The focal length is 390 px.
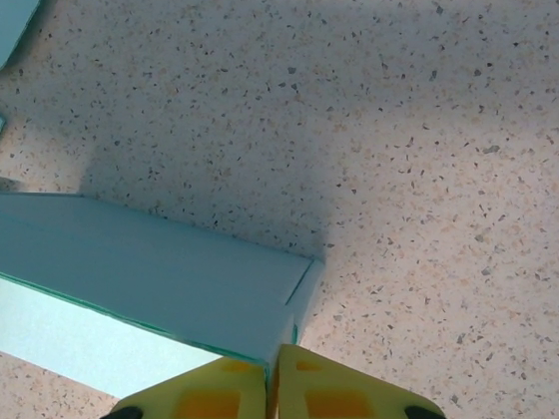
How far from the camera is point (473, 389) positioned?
0.199 meters

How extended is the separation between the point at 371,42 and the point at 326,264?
0.387 feet

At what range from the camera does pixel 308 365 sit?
7.9cm

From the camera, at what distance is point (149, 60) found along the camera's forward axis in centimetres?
22.4

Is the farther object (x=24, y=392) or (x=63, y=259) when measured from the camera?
(x=24, y=392)

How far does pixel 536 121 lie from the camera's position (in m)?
0.193

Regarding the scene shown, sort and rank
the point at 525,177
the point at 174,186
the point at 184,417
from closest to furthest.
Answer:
the point at 184,417
the point at 525,177
the point at 174,186

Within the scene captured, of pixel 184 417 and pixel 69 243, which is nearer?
pixel 184 417

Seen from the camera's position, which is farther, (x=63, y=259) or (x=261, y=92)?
(x=261, y=92)

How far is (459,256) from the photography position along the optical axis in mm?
200

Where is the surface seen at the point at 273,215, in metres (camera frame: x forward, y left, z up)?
(0.215, 0.004, -0.004)

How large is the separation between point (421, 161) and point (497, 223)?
0.048m

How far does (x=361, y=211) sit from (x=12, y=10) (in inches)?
9.33

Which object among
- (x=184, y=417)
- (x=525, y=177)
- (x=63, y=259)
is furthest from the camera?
(x=525, y=177)

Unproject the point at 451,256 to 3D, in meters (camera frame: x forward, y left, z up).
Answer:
(0.200, -0.087, -0.024)

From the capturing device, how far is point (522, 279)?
195 millimetres

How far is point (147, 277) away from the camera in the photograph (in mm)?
117

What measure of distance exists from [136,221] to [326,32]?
0.459ft

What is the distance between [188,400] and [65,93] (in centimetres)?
22.7

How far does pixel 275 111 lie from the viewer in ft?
0.700

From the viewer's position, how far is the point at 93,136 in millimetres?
231

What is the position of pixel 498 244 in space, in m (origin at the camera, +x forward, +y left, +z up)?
(0.197, -0.109, -0.018)

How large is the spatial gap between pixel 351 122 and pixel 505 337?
0.134 meters
